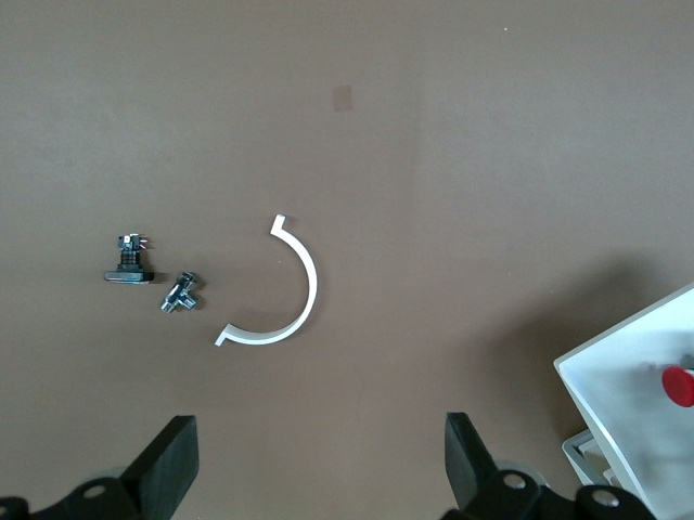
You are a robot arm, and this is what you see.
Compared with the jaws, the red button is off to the right.
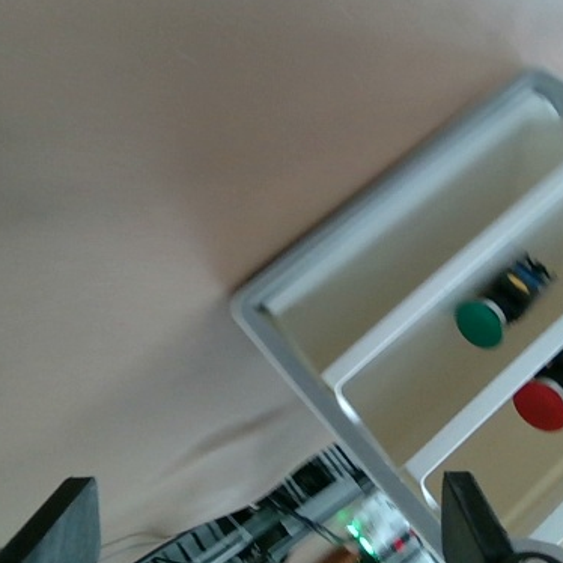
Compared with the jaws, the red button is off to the right.
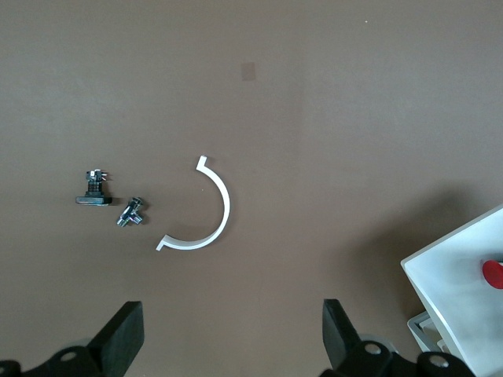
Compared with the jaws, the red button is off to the right.
